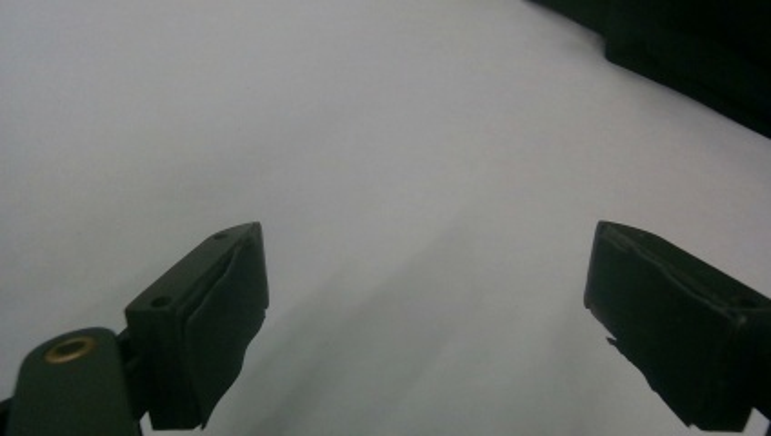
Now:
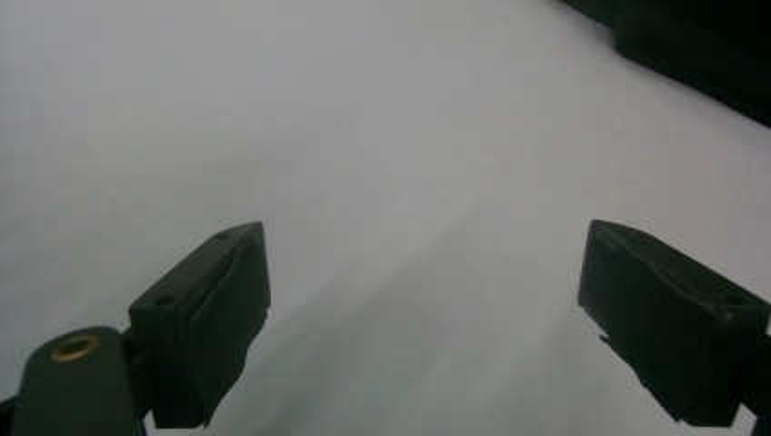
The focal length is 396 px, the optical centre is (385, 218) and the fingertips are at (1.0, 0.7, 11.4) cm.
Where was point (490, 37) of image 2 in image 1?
[481, 41]
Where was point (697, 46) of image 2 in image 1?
[689, 52]
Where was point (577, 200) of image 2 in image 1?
[575, 202]
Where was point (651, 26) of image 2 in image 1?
[642, 34]
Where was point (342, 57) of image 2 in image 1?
[331, 60]
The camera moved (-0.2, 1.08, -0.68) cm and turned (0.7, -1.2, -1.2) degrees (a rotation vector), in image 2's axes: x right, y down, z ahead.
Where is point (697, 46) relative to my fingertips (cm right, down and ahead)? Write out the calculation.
In image 1: (689, 52)
Lens distortion: small, but there's too little parallax to triangulate reliably
Depth ≈ 22.7 cm
Right of the camera ≈ 18.1 cm
Down from the camera ≈ -10.0 cm
Offset = (right, down, depth) - fingertips = (18.1, -10.0, 22.7) - (1.0, 0.7, 11.4) = (17.1, -10.7, 11.3) cm
Would closing now pinch that exact spot? no
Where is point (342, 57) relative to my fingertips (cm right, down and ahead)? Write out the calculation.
In image 1: (331, 60)
Lens distortion: small
Corrected for the turn = (331, 60) rotated by (-0.7, 1.2, 1.2) degrees = (343, 65)
Disparity in y = 65 - 57 = 8 px, too small to triangulate
Depth ≈ 20.1 cm
Right of the camera = (x - centre x) × depth / focal length = (342 - 385) × 20.1 / 396 = -2.2 cm
Down from the camera = (y - centre y) × depth / focal length = (57 - 218) × 20.1 / 396 = -8.2 cm
Offset = (right, down, depth) - fingertips = (-2.2, -8.2, 20.1) - (1.0, 0.7, 11.4) = (-3.2, -8.9, 8.7) cm
Would closing now pinch that exact spot? no
